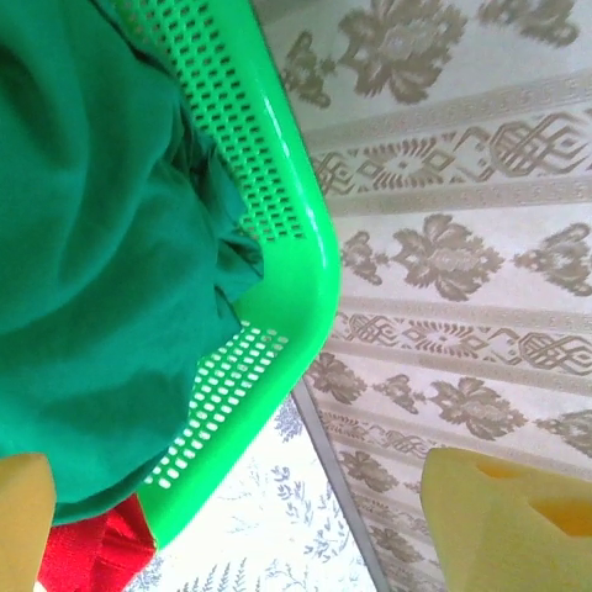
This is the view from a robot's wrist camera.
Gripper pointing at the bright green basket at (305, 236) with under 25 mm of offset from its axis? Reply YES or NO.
NO

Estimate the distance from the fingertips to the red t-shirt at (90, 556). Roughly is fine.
130 mm from the fingertips.

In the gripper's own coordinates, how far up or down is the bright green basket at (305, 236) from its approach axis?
It's 36 mm down.

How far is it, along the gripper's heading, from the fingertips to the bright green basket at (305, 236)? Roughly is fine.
About 250 mm.

